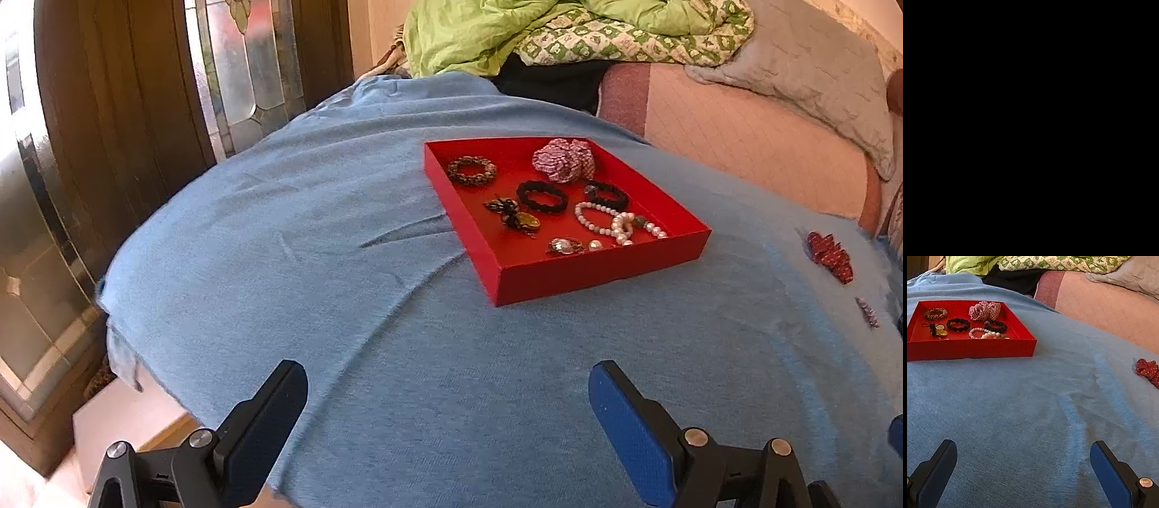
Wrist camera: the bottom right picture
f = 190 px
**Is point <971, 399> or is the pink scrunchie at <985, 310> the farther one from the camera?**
The pink scrunchie at <985, 310>.

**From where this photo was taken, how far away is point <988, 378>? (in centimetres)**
27.9 cm.

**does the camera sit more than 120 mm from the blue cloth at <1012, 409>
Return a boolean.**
True

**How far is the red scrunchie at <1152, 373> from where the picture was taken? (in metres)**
0.378 m.

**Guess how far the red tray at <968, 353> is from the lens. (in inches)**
11.9 in.

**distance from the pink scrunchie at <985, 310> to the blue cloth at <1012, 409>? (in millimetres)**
295 mm.

